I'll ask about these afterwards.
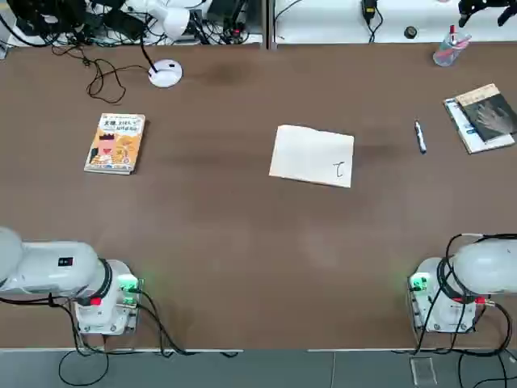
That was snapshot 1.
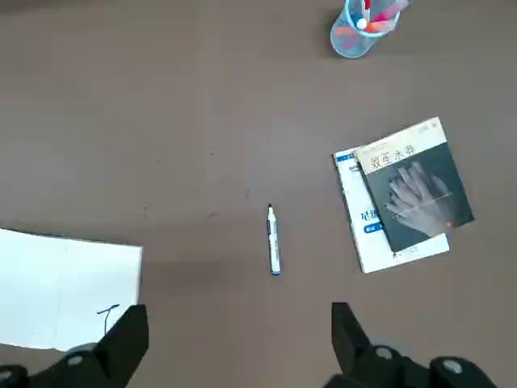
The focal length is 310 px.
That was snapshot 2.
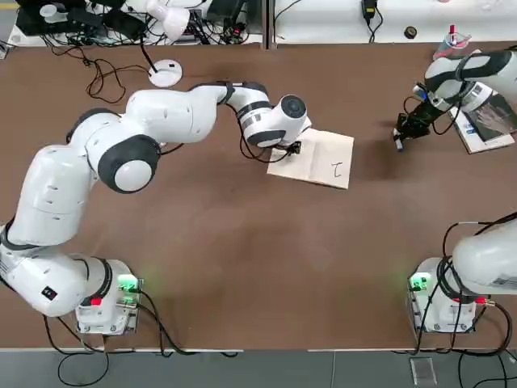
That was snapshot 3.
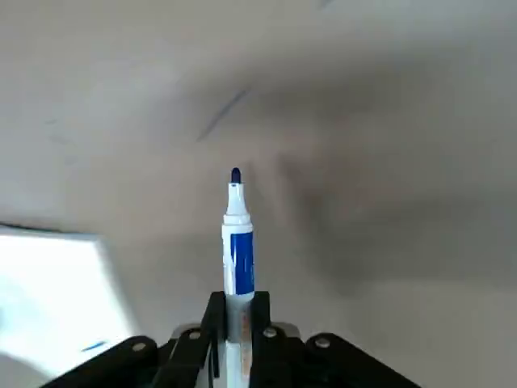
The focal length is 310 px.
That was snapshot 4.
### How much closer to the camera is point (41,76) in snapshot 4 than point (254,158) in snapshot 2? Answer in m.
0.402

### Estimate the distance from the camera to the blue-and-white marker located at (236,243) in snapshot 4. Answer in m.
0.137

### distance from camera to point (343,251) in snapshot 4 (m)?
0.171

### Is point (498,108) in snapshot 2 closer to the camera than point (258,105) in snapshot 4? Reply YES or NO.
NO

